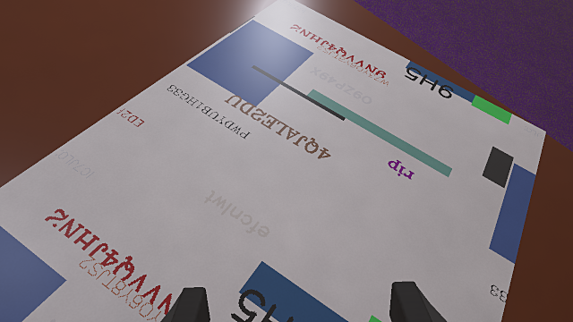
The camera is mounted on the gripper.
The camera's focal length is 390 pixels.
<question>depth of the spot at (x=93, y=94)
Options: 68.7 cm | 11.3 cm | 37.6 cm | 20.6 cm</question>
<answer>20.6 cm</answer>
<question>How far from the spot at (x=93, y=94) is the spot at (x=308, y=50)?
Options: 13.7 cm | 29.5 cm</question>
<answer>13.7 cm</answer>
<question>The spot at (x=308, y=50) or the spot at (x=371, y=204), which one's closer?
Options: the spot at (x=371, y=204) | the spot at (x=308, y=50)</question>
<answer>the spot at (x=371, y=204)</answer>
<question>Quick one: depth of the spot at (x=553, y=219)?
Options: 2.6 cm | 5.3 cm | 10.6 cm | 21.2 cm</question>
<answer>21.2 cm</answer>
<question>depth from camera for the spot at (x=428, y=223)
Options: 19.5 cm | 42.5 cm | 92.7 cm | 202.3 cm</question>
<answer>19.5 cm</answer>
